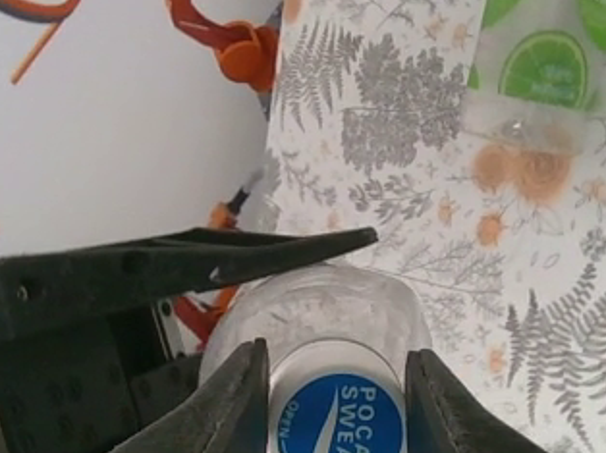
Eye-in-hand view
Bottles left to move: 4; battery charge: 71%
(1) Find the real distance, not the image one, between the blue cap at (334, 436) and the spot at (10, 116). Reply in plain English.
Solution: Roughly 64.5 cm.
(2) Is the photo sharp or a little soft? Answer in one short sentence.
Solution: The photo is a little soft and blurry.
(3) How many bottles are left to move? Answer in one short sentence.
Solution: There are 4 bottles left to move.
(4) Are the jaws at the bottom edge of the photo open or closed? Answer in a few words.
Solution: Partly open, around a cap
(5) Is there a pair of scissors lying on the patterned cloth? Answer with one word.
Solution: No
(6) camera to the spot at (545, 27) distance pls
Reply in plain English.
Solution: 36.8 cm, roughly.
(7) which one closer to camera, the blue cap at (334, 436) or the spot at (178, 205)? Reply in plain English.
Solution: The blue cap at (334, 436) is closest.
